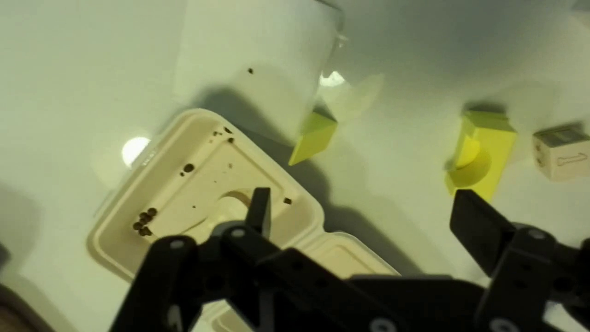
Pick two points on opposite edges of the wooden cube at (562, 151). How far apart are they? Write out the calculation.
Real size ≈ 4.6 cm
Edges: (557, 126), (569, 180)
Size in the image = √((569 − 557)² + (180 − 126)²) = 55 px
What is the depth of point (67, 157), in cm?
37.2
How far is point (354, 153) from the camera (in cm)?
31.6
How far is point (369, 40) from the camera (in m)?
0.269
